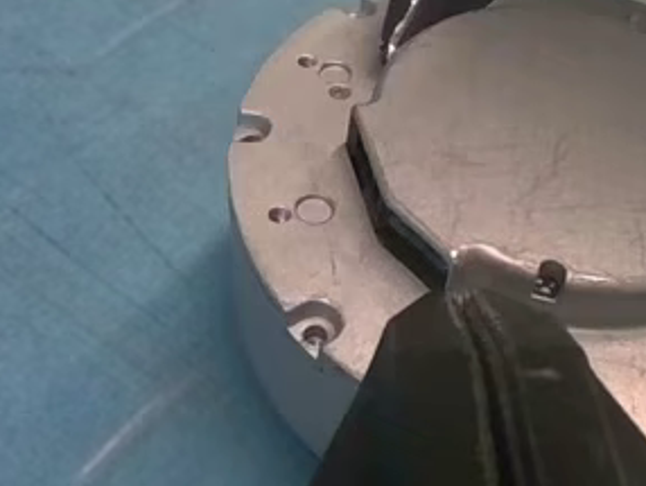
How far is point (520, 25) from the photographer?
0.138 m

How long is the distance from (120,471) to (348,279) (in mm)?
46

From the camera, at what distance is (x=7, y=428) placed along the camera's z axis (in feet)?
0.432

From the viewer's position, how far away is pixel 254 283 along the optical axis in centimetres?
11.7

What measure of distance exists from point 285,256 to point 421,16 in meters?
0.044

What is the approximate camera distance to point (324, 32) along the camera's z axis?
14.2cm

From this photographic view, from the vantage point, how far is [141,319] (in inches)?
5.71

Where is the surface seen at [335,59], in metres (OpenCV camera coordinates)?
(0.002, -0.028, 0.138)

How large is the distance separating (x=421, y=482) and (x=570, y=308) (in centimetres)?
5.0

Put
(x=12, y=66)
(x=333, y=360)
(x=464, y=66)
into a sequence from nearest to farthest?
(x=333, y=360) → (x=464, y=66) → (x=12, y=66)

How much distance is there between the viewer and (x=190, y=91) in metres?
0.181

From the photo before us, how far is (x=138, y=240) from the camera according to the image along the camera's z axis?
0.510ft

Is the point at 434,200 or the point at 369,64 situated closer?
the point at 434,200

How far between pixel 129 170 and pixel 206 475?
63 millimetres

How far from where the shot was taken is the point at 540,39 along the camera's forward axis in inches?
5.35

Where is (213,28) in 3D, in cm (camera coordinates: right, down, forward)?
(-2.4, -4.7, 19.6)

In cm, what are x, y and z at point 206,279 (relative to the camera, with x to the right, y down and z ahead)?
(-1.9, 0.6, 15.0)

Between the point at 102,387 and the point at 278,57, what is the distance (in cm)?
5.7

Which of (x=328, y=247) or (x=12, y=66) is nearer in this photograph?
(x=328, y=247)

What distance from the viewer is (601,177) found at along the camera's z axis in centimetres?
11.8

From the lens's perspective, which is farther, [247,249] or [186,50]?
[186,50]

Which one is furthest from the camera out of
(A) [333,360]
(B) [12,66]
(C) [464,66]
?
(B) [12,66]
